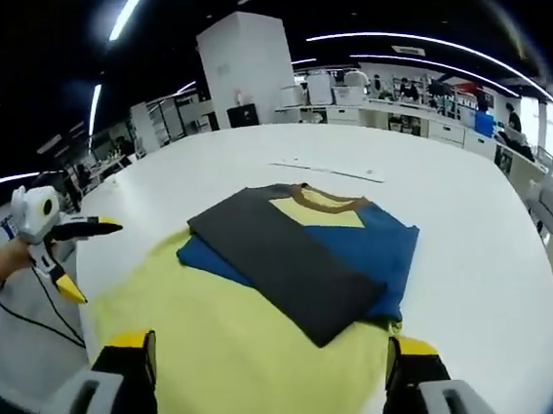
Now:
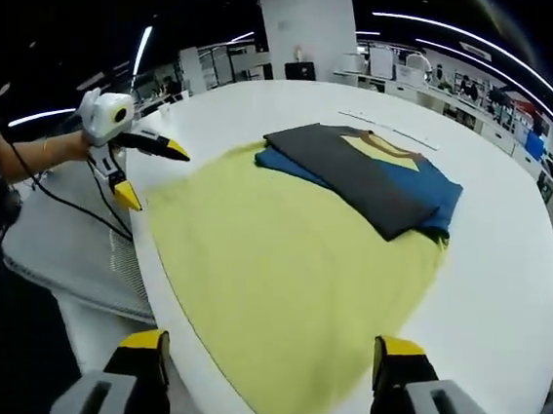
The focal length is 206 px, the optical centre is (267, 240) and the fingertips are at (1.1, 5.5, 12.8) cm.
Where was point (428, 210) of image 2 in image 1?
[372, 292]
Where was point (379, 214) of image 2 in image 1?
[309, 316]
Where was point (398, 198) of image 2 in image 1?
[334, 282]
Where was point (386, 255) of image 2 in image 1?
[322, 367]
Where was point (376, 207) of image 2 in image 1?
[306, 307]
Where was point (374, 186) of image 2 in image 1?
[304, 272]
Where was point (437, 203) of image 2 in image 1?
[386, 271]
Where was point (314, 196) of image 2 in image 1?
[240, 299]
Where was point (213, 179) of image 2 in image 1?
[142, 286]
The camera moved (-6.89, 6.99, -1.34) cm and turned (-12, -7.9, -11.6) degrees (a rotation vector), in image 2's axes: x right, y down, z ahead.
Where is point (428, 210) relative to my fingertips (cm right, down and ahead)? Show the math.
Match in image 1: (372, 292)
Lens distortion: too large to triangulate
Depth: about 19.0 cm
Right of the camera: about 19.2 cm
Down from the camera: about -3.5 cm
From the fingertips = (right, down, depth) - fingertips = (19.2, -3.5, 19.0) - (1.1, 5.5, 12.8) = (18.1, -9.0, 6.2) cm
Between the fingers? no
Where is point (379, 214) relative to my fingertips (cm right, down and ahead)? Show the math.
Match in image 1: (309, 316)
Lens distortion: too large to triangulate
Depth: about 20.5 cm
Right of the camera: about 12.5 cm
Down from the camera: about -2.8 cm
From the fingertips = (right, down, depth) - fingertips = (12.5, -2.8, 20.5) - (1.1, 5.5, 12.8) = (11.4, -8.3, 7.7) cm
Between the fingers? no
